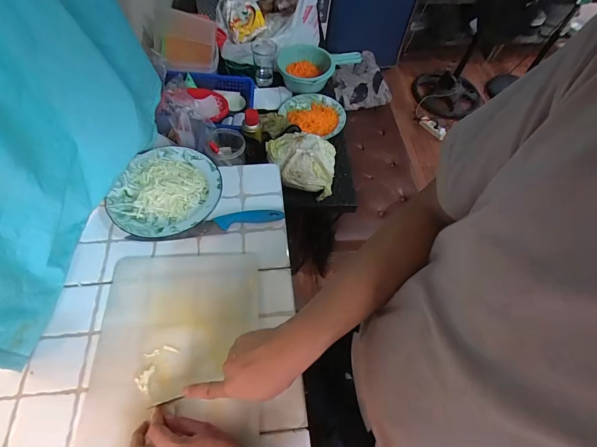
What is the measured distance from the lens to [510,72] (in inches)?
85.79

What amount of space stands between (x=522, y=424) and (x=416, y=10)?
2.510m

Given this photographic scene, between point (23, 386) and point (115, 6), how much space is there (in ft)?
2.111

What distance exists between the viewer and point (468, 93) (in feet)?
7.037

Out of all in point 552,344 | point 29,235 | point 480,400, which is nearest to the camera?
point 552,344

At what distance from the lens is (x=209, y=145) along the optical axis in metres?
0.784

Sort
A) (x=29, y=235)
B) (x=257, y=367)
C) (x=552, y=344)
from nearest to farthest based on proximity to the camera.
(x=552, y=344), (x=257, y=367), (x=29, y=235)

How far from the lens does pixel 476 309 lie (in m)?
0.242

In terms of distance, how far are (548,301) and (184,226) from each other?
536mm

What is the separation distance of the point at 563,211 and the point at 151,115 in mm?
734

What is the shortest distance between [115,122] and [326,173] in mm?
473

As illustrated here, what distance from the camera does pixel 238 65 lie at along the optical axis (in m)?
1.104

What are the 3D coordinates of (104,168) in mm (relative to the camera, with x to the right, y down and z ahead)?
(-362, -103, 603)

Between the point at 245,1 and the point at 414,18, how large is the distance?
1.558 meters

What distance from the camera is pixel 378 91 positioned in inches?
58.75

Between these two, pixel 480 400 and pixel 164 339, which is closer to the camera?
pixel 480 400

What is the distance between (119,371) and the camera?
48.7 cm

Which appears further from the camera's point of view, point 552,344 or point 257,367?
point 257,367

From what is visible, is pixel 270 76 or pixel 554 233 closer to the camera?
pixel 554 233

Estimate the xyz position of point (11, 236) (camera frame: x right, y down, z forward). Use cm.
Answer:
(-38.0, 1.7, 42.5)

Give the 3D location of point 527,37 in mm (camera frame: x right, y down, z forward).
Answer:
(1494, -1218, 2145)

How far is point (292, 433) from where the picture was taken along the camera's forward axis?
46.3 cm

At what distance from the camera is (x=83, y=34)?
484 mm
